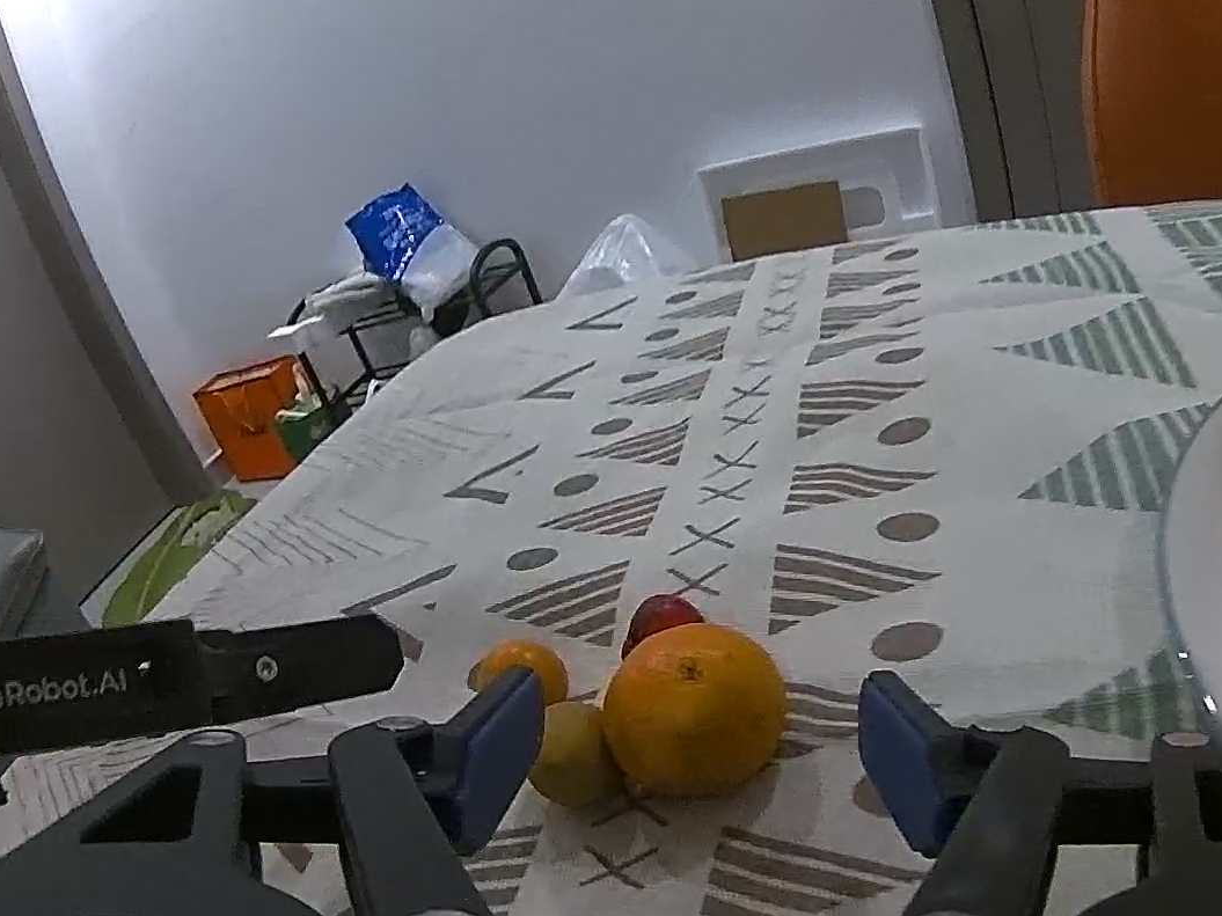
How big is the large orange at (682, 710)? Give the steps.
Physical size ≈ 4.2 cm
Edges: (602, 710), (785, 710)
Size in the image = 785 − 602 = 183 px
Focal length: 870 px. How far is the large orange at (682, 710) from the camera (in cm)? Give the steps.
Distance = focal length × physical size ÷ size in the image = 870 × 4.2 ÷ 183 = 20.0 cm
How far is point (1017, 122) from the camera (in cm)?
145.0
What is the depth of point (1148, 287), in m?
0.33
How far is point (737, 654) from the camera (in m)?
0.19
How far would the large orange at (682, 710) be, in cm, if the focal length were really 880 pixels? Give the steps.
Distance = focal length × physical size ÷ size in the image = 880 × 4.2 ÷ 183 = 20.2 cm
